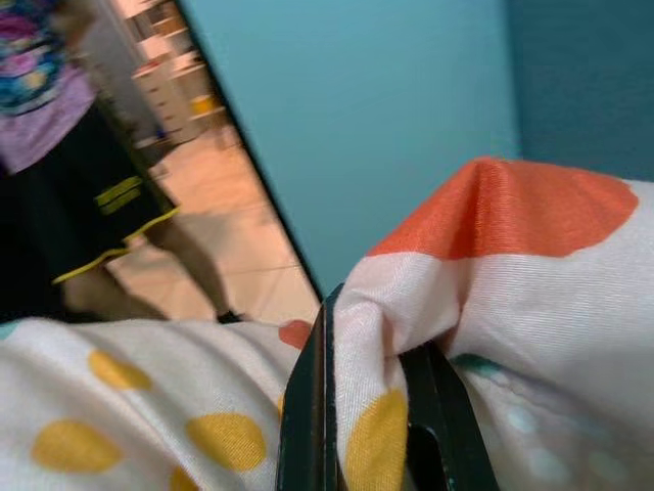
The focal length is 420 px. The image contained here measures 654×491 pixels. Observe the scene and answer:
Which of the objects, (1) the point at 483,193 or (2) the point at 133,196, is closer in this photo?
(1) the point at 483,193

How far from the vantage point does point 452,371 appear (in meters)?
0.08

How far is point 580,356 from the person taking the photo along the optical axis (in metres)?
0.07

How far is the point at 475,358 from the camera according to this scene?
0.09 m

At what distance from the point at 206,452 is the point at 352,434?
3.1 centimetres

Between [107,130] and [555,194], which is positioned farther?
[107,130]

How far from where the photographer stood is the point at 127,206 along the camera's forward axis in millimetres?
946

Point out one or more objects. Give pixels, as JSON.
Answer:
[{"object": "person", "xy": [72, 153]}]

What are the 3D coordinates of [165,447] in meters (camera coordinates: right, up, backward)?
(-0.030, -0.038, -0.077)

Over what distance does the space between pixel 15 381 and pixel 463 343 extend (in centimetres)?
9.1

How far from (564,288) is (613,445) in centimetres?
4.0

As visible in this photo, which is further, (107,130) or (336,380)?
(107,130)

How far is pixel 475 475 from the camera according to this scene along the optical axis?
0.06 meters

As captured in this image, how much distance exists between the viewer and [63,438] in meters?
0.07

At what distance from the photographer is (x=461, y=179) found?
85mm

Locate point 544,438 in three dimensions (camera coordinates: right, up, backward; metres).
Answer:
(0.044, -0.040, -0.084)

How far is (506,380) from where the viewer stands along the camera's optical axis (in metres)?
0.08

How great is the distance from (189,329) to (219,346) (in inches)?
0.45
